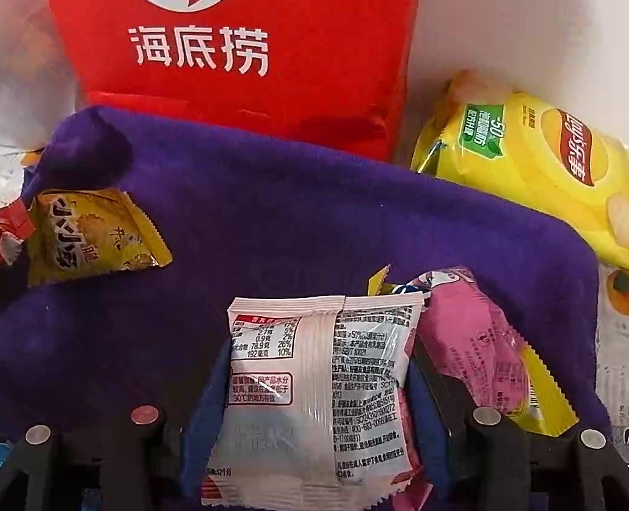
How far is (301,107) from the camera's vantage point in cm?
18.8

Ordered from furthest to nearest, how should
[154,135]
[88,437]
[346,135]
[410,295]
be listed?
[154,135]
[346,135]
[410,295]
[88,437]

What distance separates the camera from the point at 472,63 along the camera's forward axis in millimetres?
232

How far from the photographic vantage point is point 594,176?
19.4 cm

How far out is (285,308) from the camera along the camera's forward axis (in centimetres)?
12.2

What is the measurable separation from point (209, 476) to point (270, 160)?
170mm

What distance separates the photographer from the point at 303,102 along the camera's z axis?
0.608 feet

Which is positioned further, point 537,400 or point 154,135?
point 154,135

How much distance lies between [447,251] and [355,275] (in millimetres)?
52

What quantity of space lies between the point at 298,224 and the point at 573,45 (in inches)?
9.11

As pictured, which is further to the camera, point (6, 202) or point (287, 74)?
point (6, 202)

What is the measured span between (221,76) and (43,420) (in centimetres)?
20.8

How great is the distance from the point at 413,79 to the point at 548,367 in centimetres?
22.2

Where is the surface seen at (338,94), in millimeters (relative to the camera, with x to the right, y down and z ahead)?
(12, -80, 175)

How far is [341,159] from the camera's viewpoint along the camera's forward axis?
0.657 feet

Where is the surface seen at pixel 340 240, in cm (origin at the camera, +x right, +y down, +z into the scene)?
(1.4, -0.8, 20.4)

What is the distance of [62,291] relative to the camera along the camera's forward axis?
18.7 cm

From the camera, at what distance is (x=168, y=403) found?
80 millimetres

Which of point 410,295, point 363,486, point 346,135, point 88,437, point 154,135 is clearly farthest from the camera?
point 154,135

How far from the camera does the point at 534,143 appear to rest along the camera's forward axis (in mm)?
198

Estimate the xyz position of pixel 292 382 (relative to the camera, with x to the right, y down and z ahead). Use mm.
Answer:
(-6, 35, 101)

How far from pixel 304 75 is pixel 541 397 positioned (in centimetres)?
18.1

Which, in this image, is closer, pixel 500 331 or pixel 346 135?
pixel 500 331
